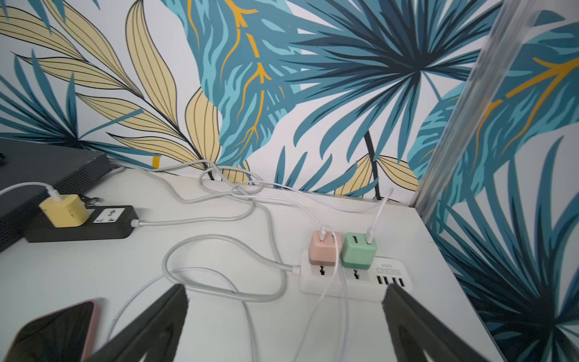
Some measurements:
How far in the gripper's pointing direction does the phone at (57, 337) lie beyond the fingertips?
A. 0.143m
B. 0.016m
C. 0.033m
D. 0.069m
D.
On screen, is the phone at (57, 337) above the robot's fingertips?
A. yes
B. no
B.
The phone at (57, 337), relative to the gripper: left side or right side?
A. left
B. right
A.
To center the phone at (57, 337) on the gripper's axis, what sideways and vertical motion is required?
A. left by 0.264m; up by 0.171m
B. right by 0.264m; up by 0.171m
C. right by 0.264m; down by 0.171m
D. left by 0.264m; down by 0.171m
D.
